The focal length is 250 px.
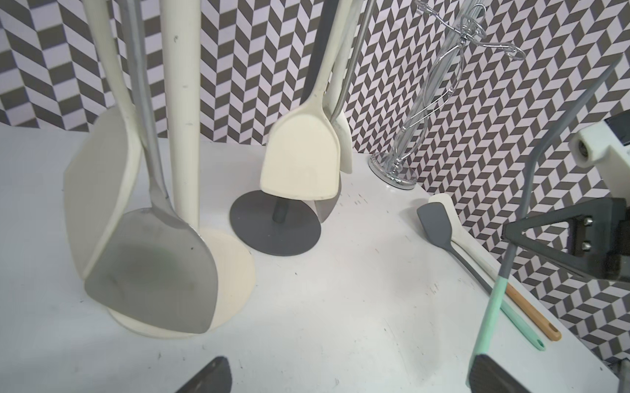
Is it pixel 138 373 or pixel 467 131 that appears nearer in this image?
pixel 138 373

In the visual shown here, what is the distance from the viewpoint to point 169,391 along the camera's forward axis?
0.204 metres

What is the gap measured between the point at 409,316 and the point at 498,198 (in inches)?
17.83

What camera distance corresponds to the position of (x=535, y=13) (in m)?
0.533

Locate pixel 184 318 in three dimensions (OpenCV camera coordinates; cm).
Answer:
(-11.5, 10.3, 22.4)

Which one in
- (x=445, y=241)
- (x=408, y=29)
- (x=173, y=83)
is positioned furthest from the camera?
(x=408, y=29)

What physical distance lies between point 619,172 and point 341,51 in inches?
11.15

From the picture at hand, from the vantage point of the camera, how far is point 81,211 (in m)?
0.175

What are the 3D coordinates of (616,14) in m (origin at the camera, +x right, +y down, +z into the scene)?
(0.553, -0.318, 0.432)

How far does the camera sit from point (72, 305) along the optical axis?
0.235m

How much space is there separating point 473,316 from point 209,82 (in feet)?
1.897

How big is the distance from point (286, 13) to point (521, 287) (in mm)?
676

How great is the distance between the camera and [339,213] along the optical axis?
0.466 m

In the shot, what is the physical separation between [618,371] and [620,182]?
1.597 ft

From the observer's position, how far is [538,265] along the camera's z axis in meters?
0.527

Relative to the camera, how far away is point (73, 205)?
0.599 feet

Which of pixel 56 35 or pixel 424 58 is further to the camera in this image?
pixel 424 58

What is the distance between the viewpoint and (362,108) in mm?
662

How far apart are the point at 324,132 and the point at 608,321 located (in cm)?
68.4

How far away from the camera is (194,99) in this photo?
0.574 ft

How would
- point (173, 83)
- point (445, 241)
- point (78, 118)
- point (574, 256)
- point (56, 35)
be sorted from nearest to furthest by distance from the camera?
1. point (173, 83)
2. point (574, 256)
3. point (56, 35)
4. point (78, 118)
5. point (445, 241)

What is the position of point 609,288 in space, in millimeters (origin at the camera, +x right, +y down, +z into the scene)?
(605, 174, 431)
